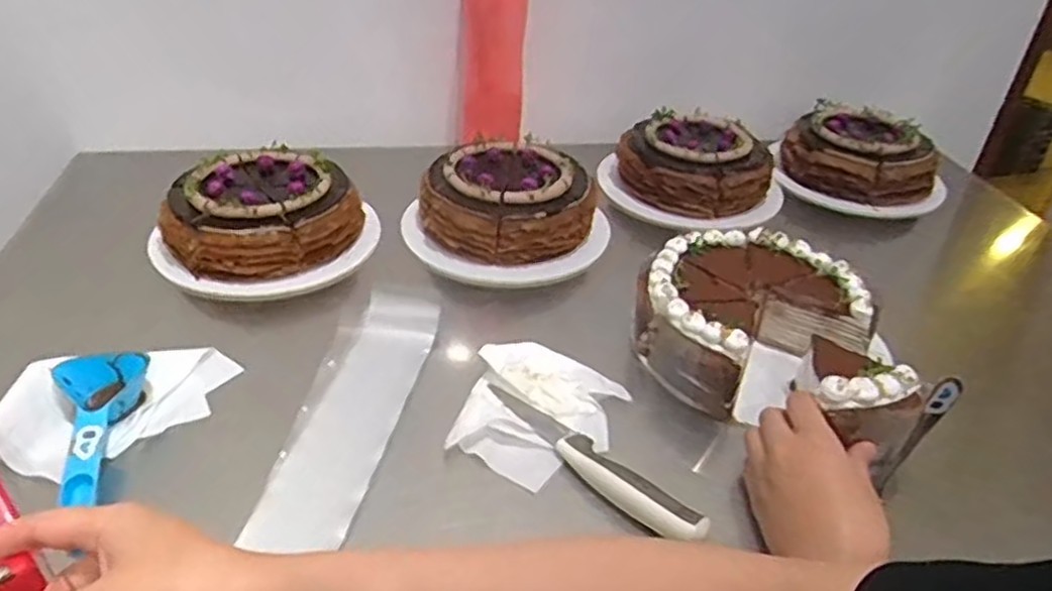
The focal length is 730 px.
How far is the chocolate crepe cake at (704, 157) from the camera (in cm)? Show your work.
Edge pixels: (614, 152), (773, 183)
True size ≈ 18.7 cm
Apparent size = sqrt((773 - 614)^2 + (183 - 152)^2) = 162 px
Depth = focal length * true size / apparent size = 730 * 18.7 / 162 = 84.3 cm
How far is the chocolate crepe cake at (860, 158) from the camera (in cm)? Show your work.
Edge pixels: (783, 137), (936, 174)
True size ≈ 19.2 cm
Apparent size = sqrt((936 - 783)^2 + (174 - 137)^2) = 157 px
Depth = focal length * true size / apparent size = 730 * 19.2 / 157 = 89.3 cm
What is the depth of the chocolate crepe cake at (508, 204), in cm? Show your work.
Edge pixels: (418, 201), (598, 201)
True size ≈ 18.3 cm
Apparent size = 598 - 418 = 180 px
Depth = focal length * true size / apparent size = 730 * 18.3 / 180 = 74.2 cm
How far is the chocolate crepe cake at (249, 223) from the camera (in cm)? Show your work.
Edge pixels: (146, 244), (380, 218)
True size ≈ 22.5 cm
Apparent size = sqrt((380 - 146)^2 + (244 - 218)^2) = 235 px
Depth = focal length * true size / apparent size = 730 * 22.5 / 235 = 69.9 cm
